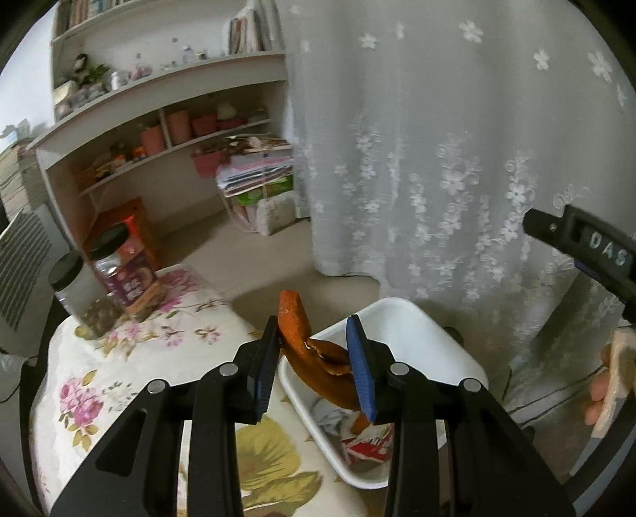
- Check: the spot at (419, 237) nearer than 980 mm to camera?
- yep
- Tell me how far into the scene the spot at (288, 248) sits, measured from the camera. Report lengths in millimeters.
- about 928 mm
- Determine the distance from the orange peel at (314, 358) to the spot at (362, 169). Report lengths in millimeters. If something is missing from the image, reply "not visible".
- about 519 mm
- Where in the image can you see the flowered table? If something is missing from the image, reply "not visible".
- (119, 358)
